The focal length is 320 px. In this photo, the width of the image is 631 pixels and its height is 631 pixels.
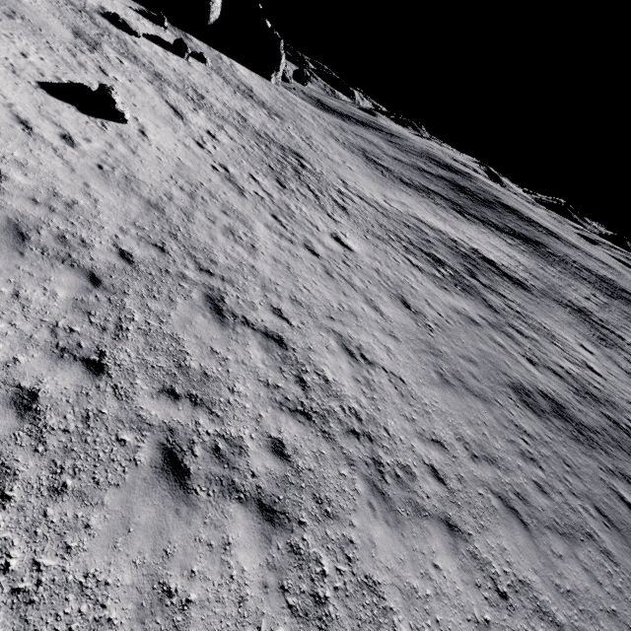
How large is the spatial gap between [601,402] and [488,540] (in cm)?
1355

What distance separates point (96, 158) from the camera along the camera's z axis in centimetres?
995

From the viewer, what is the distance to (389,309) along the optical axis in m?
13.3

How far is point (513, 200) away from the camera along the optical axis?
222 ft

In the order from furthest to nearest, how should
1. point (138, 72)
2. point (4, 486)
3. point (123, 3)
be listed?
point (123, 3)
point (138, 72)
point (4, 486)

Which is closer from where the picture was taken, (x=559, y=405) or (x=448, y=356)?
(x=448, y=356)

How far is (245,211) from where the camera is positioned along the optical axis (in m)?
13.1

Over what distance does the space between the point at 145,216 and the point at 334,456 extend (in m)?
8.42

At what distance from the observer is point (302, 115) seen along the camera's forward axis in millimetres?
42406

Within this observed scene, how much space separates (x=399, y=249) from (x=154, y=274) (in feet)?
51.9

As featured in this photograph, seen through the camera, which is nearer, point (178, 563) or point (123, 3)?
point (178, 563)

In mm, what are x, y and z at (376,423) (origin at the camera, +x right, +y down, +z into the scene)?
(1542, 2746, 8023)

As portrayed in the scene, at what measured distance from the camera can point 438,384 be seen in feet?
35.6

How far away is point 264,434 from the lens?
633 centimetres

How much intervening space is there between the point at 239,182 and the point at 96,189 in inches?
283

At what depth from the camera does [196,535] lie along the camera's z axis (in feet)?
15.1

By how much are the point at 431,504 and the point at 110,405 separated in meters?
6.81

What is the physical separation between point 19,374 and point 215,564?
13.5 feet

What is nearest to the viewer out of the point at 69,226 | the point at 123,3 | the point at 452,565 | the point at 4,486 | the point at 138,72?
the point at 4,486

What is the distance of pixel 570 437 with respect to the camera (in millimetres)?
12070

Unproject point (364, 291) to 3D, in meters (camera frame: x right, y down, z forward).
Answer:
(2.07, -1.02, 13.35)

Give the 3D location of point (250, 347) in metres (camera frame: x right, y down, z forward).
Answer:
(-1.60, 0.79, 7.79)

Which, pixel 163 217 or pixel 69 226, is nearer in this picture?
pixel 69 226
